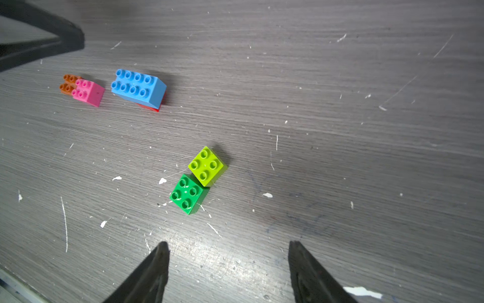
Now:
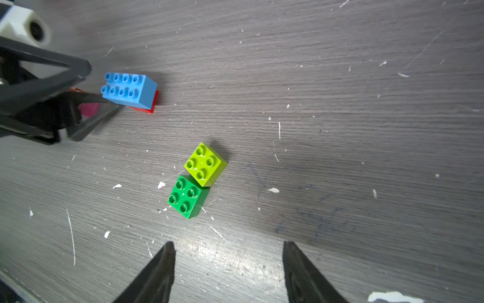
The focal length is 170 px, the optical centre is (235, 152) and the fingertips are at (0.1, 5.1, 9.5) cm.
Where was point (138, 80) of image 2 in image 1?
[150, 81]
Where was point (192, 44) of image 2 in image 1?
[202, 52]
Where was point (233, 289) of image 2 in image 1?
[224, 280]
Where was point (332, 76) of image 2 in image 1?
[325, 101]
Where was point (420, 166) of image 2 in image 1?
[389, 185]
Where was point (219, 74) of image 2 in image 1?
[226, 84]
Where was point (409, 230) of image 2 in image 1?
[376, 237]
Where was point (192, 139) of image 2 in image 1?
[196, 141]
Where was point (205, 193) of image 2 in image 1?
[205, 192]
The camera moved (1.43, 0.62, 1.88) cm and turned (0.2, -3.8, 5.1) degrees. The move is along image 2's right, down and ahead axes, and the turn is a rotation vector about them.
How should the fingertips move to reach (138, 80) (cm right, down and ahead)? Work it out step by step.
Same point in image 1: (150, 81)
Lens distortion: small
Without the rotation = (150, 81) rotated by (-0.2, 3.8, -5.1) degrees = (158, 91)
Parallax in x = 158 - 138 = 20 px
Pixels from centre = 158 - 235 = -77 px
Depth = (focal length · move right - pixels from centre · move ahead) / parallax = (170 · 1.43 - (-77) · 1.88) / 20 = (243.1 - (-144.76)) / 20 = 387.86 / 20 = 19.4 cm
Right of the camera ≈ -11.1 cm
Down from the camera ≈ -7.6 cm
From the fingertips = (right, down, depth) - fingertips = (-11.1, -7.6, 19.4) - (0.1, 5.1, 9.5) = (-11.2, -12.7, 9.9) cm
Would the fingertips close on that exact spot? no
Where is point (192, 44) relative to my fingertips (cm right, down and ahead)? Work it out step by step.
Same point in image 1: (202, 52)
Lens distortion: small
Without the rotation = (202, 52) rotated by (-0.2, 3.8, -5.1) degrees = (205, 57)
Parallax in x = 205 - 192 = 13 px
Pixels from centre = 205 - 235 = -30 px
Depth = (focal length · move right - pixels from centre · move ahead) / parallax = (170 · 1.43 - (-30) · 1.88) / 13 = (243.1 - (-56.4)) / 13 = 299.5 / 13 = 23.0 cm
Right of the camera ≈ -5.8 cm
Down from the camera ≈ -13.7 cm
From the fingertips = (right, down, depth) - fingertips = (-5.8, -13.7, 23.0) - (0.1, 5.1, 9.5) = (-5.9, -18.8, 13.5) cm
Would the fingertips close on that exact spot? no
